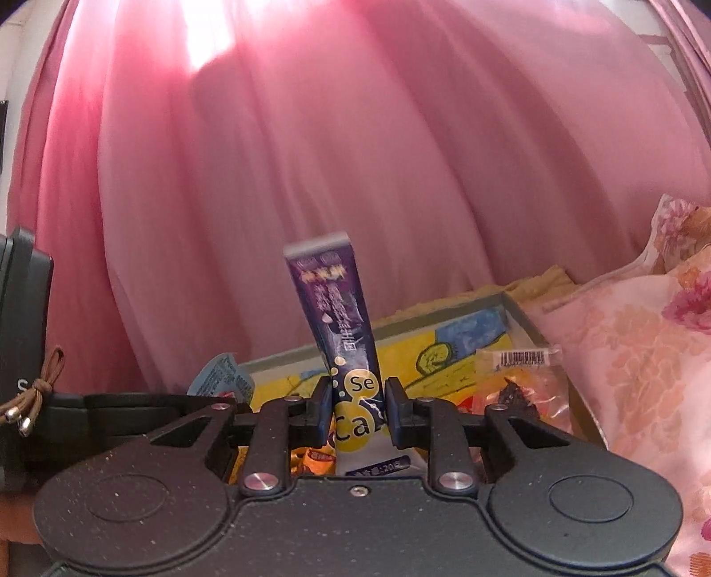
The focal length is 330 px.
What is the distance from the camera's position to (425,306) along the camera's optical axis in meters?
0.447

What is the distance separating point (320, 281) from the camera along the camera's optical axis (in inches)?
5.36

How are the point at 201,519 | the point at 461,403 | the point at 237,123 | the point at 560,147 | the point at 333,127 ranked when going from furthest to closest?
1. the point at 237,123
2. the point at 333,127
3. the point at 560,147
4. the point at 461,403
5. the point at 201,519

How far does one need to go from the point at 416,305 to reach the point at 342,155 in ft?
0.738

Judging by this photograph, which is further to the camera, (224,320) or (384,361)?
(224,320)

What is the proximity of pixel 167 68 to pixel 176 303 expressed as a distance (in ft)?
1.349

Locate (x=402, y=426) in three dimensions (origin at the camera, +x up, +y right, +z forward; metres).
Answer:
(-0.037, 0.013, 0.096)

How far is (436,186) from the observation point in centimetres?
37.8

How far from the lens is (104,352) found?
46.4 cm

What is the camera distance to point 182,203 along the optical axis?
1.444 feet

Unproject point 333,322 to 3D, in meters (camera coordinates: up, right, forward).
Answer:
(-0.007, -0.011, 0.137)

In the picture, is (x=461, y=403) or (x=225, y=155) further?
(x=225, y=155)

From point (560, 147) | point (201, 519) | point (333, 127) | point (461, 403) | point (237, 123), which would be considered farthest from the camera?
point (237, 123)

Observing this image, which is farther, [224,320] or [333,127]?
[224,320]

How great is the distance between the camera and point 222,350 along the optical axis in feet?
1.634

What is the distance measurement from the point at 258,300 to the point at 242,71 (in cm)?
36.9

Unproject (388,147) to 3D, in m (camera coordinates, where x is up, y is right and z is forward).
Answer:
(0.192, 0.036, 0.370)

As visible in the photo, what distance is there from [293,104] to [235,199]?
0.554 feet

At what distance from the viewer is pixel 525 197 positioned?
0.377 metres

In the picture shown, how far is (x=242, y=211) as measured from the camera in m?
0.461

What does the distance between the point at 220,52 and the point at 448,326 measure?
568mm

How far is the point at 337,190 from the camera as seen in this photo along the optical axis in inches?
15.98

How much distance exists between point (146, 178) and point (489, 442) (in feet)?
1.713
